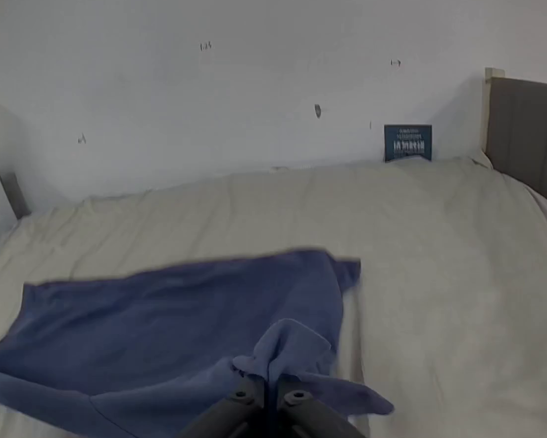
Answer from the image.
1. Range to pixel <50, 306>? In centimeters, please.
Around 39.2 cm.
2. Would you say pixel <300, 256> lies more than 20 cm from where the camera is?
Yes.
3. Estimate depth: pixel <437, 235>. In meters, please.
Around 0.433 m.
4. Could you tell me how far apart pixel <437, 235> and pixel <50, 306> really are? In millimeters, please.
Around 706 mm.
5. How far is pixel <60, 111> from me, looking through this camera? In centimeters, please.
Around 97.2 cm.
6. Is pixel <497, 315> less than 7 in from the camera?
No.
